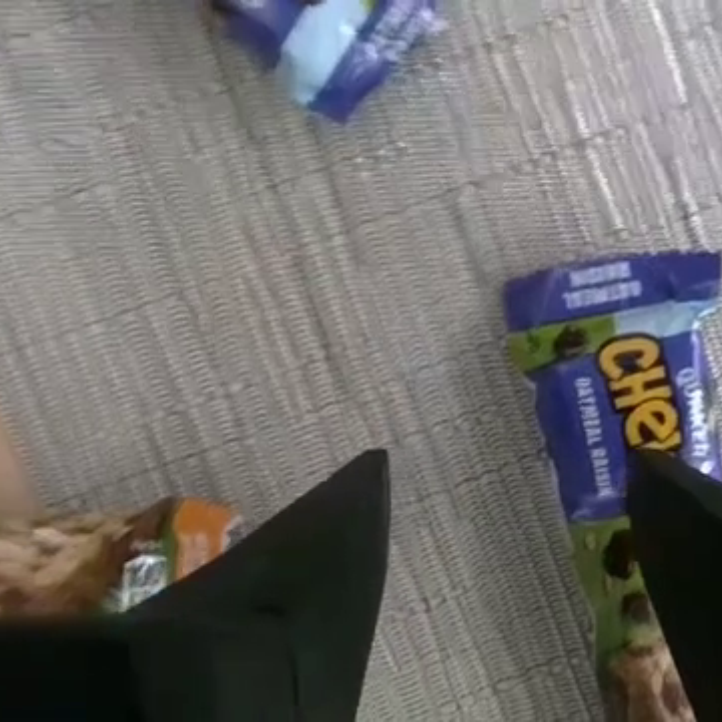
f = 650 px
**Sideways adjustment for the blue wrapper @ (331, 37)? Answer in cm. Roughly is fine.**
Maybe 3 centimeters left.

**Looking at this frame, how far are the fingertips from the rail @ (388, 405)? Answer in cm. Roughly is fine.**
The camera can't see the rail from here.

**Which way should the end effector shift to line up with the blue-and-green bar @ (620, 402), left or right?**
Going by the photo, right.

